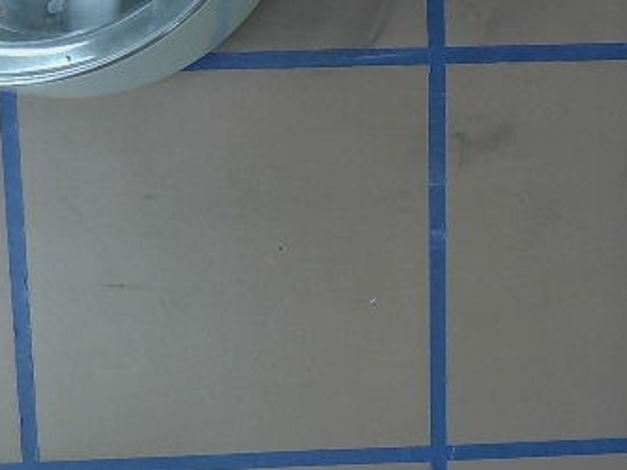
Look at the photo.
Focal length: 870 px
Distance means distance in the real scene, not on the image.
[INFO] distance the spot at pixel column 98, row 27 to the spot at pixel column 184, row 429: 26 centimeters
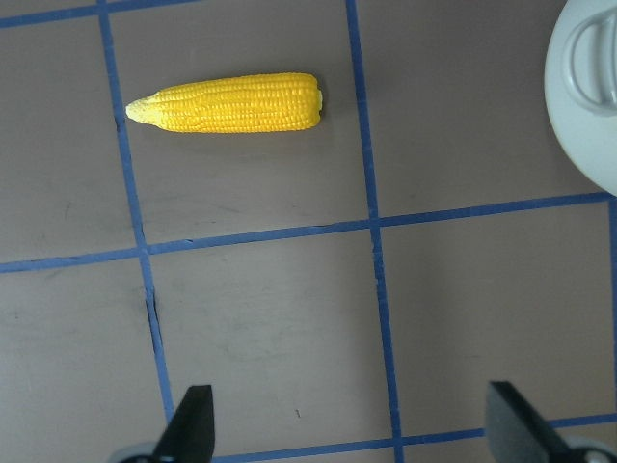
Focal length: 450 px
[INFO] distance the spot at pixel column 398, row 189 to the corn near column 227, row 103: 18 centimeters
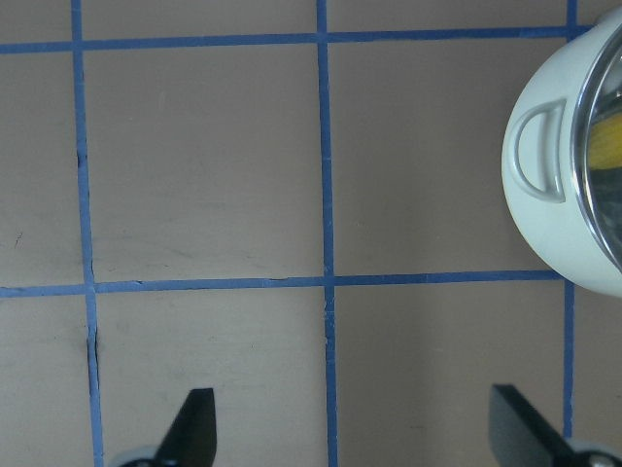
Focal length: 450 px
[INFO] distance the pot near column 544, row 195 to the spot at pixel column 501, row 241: 13 centimeters
